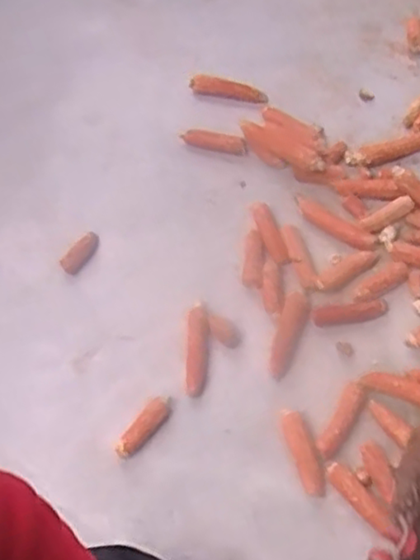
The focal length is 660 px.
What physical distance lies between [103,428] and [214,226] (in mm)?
469

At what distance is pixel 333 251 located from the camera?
1.306 m

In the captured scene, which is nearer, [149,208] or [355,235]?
[355,235]

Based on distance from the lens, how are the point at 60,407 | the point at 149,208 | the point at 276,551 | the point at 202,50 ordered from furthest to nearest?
the point at 202,50, the point at 149,208, the point at 60,407, the point at 276,551

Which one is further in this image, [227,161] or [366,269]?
[227,161]

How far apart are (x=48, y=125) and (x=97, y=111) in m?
0.130

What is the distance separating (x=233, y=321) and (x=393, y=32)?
0.896 meters

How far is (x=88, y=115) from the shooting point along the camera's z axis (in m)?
1.556

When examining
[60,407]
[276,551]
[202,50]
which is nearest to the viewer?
[276,551]

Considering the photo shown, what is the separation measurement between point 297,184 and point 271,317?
0.930 feet

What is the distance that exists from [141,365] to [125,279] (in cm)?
19.9

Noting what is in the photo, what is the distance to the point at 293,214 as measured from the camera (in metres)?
1.351

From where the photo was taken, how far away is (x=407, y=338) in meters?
1.201

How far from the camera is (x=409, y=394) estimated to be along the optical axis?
113.6cm

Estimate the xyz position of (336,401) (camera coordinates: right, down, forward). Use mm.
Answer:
(232, 221, 1230)

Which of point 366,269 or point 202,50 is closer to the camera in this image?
point 366,269

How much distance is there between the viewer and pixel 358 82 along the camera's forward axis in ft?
4.581

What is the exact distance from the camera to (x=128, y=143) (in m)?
1.517

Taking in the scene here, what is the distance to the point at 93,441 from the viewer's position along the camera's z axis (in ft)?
3.987

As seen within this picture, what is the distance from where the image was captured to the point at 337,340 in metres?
1.242

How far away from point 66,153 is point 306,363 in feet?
2.390

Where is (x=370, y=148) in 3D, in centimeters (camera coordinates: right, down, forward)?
(33.6, -27.5, 135.8)

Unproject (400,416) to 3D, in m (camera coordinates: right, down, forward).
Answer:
(0.322, 0.229, 1.128)
